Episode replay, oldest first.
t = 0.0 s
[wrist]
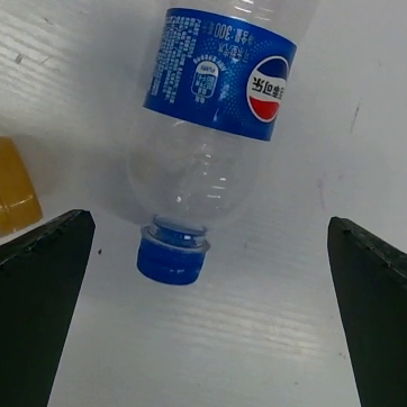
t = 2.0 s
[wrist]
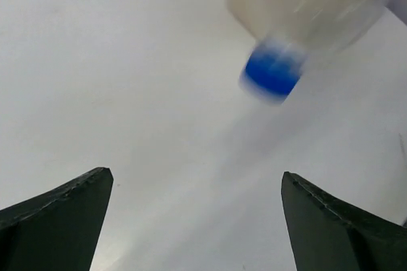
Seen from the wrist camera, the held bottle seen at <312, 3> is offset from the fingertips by 13.4 centimetres right.
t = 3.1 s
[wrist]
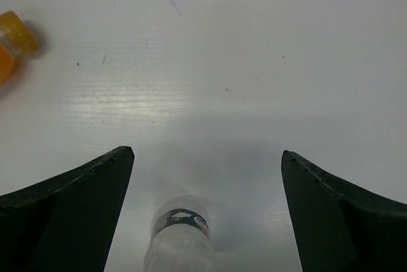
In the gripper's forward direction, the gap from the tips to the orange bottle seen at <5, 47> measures 13.6 centimetres.
